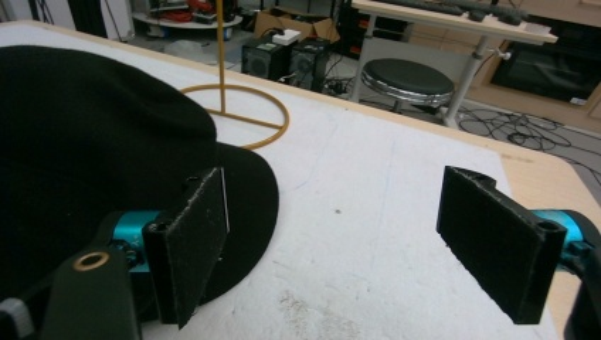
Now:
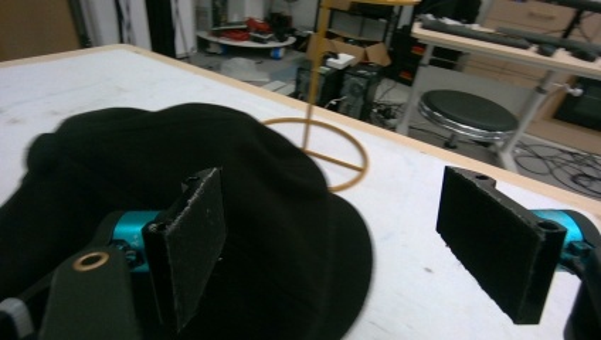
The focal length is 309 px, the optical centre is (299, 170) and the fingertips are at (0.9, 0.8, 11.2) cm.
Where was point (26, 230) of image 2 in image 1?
out of view
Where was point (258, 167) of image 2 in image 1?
[109, 103]
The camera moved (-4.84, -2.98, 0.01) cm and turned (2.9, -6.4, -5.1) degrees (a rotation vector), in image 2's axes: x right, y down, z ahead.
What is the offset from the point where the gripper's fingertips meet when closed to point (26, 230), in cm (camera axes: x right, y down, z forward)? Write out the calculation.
Match in image 1: out of view, so can't triangulate
Depth by eye ≈ 13.0 cm
Right of the camera = (x - centre x) · depth / focal length = (26 - 299) · 13.0 / 309 = -11.5 cm
Down from the camera = (y - centre y) · depth / focal length = (230 - 170) · 13.0 / 309 = 2.5 cm
Offset = (right, down, depth) - fingertips = (-11.5, 2.5, 13.0) - (0.9, 0.8, 11.2) = (-12.4, 1.7, 1.8) cm
Is that point where the fingertips would close? no
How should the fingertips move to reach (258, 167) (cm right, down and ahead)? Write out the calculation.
Match in image 1: (109, 103)
Lens distortion: small
Corrected for the turn = (109, 103) rotated by (-2.9, 6.4, 5.1) degrees = (161, 109)
Disparity in x = 161 - 258 = -97 px
Pixels from centre = 161 - 299 = -138 px
Depth = (focal length · move right - pixels from centre · move ahead) / disparity = (309 · (-4.84) - (-138) · 0.01) / (-97) = (-1495.56 - (-1.38)) / (-97) = -1494.18 / (-97) = 15.4 cm
Right of the camera = (x - centre x) · depth / focal length = (258 - 299) · 15.4 / 309 = -2.0 cm
Down from the camera = (y - centre y) · depth / focal length = (167 - 170) · 15.4 / 309 = -0.1 cm
Offset = (right, down, depth) - fingertips = (-2.0, -0.1, 15.4) - (0.9, 0.8, 11.2) = (-2.9, -0.9, 4.2) cm
Is that point where the fingertips would close? no
